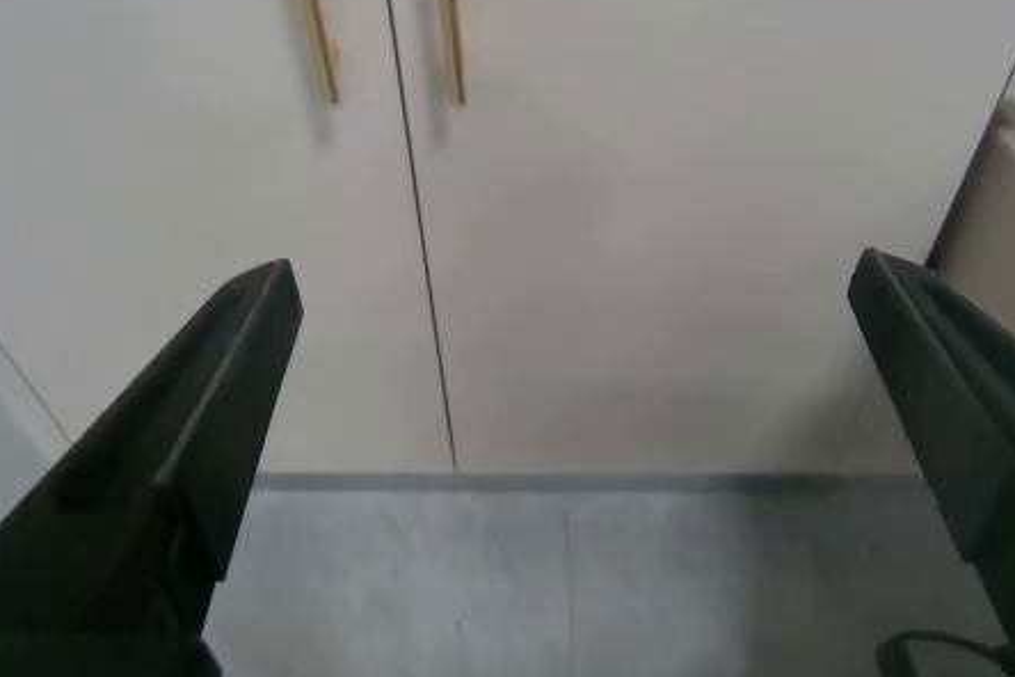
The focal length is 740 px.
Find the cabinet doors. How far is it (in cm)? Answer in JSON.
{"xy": [664, 165], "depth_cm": 54.4}
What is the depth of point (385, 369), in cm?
69.9
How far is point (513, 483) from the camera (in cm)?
96.9
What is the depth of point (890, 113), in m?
0.516
